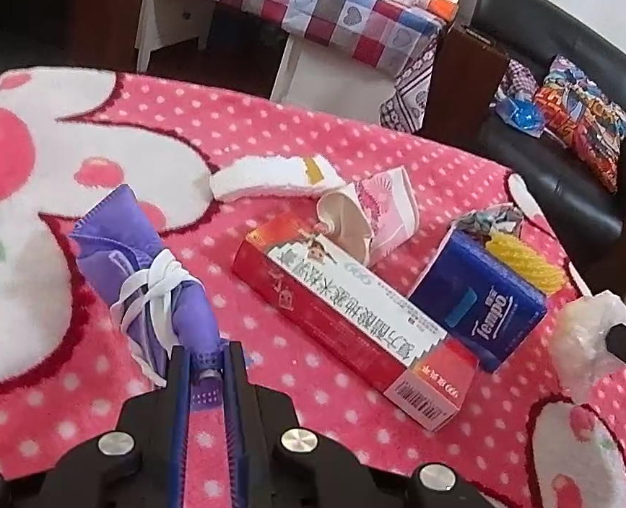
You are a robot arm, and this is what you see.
distance from the white strip located at <268, 178> to the purple wrapper located at <139, 273>: 14.8cm
which nearer the white strip located at <268, 178> vs the purple wrapper located at <139, 273>: the purple wrapper
which farther the red-and-white box located at <355, 306> vs the pink-and-white carton located at <385, 208>: the pink-and-white carton
the spot at <93, 386> camera depth: 15.8cm
